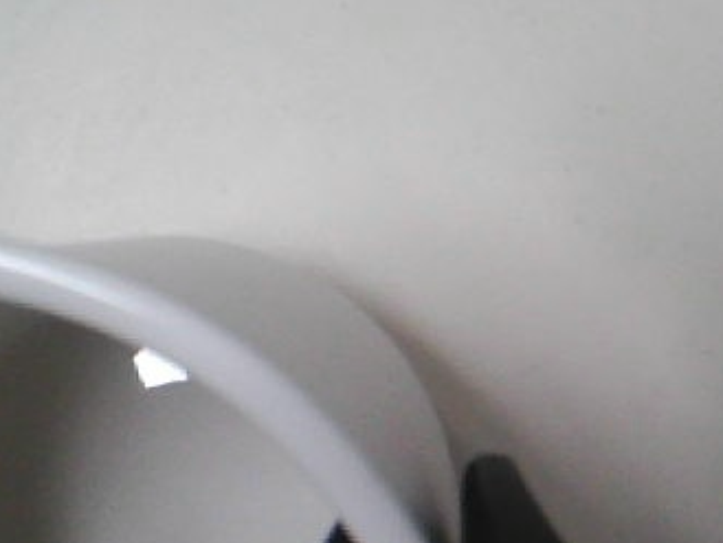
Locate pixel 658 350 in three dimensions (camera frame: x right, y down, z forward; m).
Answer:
(0.049, 0.013, 0.178)

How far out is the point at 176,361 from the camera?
0.08 metres

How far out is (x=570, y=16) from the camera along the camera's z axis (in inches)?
7.32

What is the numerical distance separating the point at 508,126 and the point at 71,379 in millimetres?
84

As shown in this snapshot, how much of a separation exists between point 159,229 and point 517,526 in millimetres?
111

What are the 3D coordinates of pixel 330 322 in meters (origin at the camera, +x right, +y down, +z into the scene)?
(-0.005, 0.008, 0.176)

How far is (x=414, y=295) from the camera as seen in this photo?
0.18 metres

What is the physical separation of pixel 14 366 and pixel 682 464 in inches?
4.23

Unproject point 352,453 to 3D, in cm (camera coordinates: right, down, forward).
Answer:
(-0.1, 1.4, 8.6)

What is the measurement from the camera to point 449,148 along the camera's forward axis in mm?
186

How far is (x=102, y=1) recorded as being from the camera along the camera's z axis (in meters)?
0.20

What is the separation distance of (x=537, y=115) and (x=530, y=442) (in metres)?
0.06

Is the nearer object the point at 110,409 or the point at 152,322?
the point at 152,322

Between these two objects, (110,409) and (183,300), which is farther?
(110,409)

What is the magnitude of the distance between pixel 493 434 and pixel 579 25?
7.2cm

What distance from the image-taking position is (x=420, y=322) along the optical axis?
18.4 cm

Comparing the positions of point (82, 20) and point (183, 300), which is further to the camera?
point (82, 20)

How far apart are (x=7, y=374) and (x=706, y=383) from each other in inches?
4.39

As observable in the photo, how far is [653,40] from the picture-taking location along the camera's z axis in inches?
7.22

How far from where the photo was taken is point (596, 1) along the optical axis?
0.609 ft

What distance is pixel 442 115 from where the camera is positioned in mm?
187
